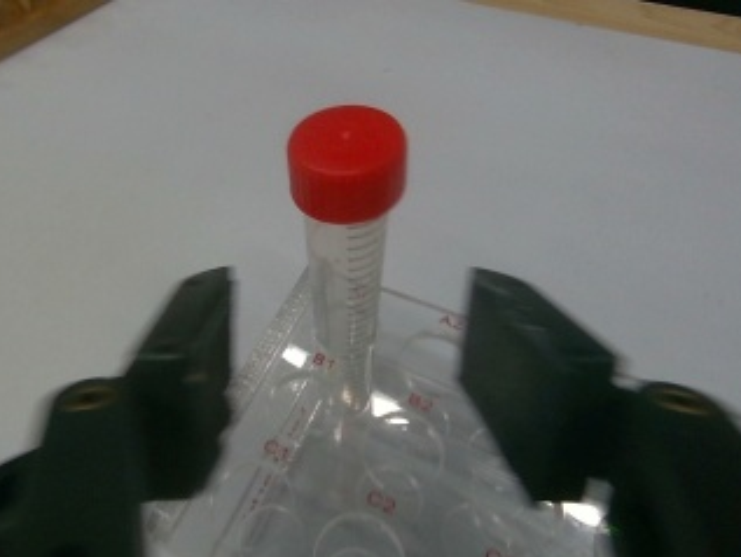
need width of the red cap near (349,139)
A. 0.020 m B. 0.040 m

A

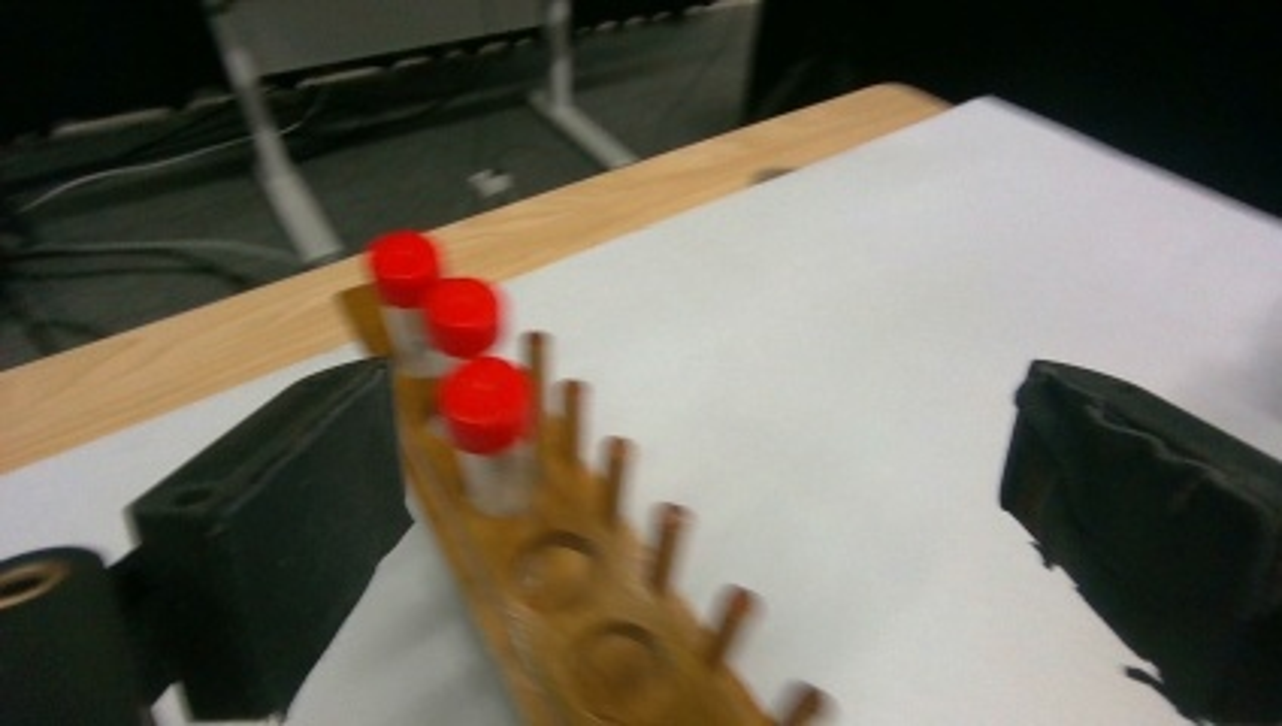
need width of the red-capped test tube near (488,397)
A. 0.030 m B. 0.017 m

B

